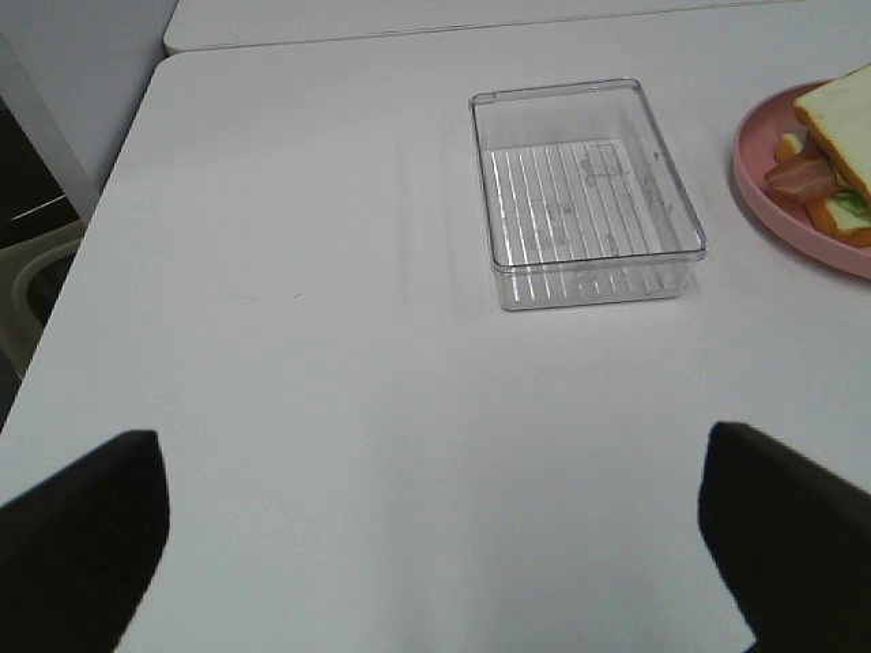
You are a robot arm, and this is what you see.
Distance, please: fingertips to the bacon.
(A) 24.5 cm (B) 44.6 cm (C) 81.1 cm
-> B
